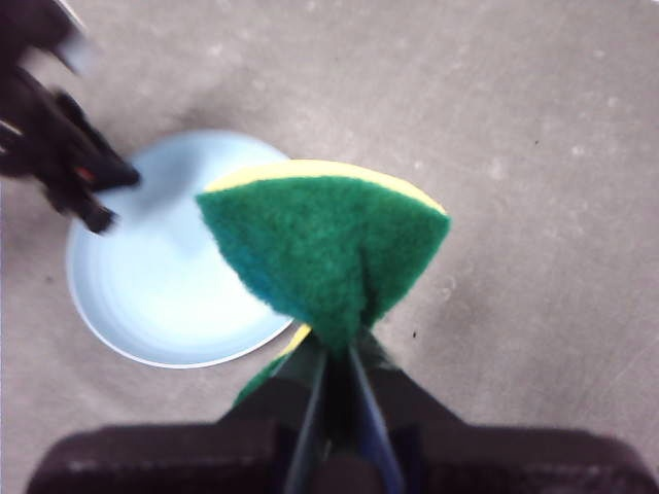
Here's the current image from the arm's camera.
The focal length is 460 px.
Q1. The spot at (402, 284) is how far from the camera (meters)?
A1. I'd estimate 0.131 m.

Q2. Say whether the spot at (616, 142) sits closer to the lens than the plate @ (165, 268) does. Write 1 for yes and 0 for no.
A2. 0

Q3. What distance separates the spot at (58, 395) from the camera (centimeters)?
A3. Estimated at 34.3 cm.

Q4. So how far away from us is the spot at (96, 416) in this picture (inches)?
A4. Roughly 13.3 in from the viewpoint.

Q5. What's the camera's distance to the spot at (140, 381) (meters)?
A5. Somewhere near 0.351 m.

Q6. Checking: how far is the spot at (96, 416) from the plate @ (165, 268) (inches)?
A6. Just about 4.7 in.

